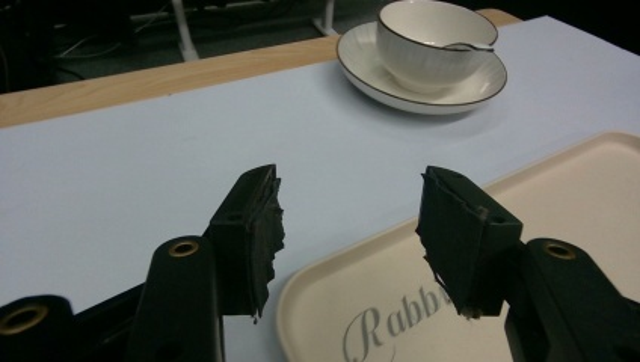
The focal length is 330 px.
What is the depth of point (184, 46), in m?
1.535
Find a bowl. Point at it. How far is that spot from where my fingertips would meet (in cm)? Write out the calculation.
Where the fingertips would meet: pixel (348, 203), depth ~ 11.4 cm
Bowl: pixel (429, 53), depth ~ 28.4 cm
Ahead = object depth - fingertip depth = 28.4 - 11.4 = 17.0 cm
Right of the fingertips ~ 8.6 cm
Down from the fingertips ~ -11.9 cm
Total distance = sqrt(ahead**2 + right**2 + down**2) = sqrt(17.0**2 + 8.6**2 + (-11.9)**2) = 22.5 cm
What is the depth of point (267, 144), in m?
0.294
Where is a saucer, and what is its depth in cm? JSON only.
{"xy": [476, 86], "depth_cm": 34.3}
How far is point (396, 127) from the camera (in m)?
0.320
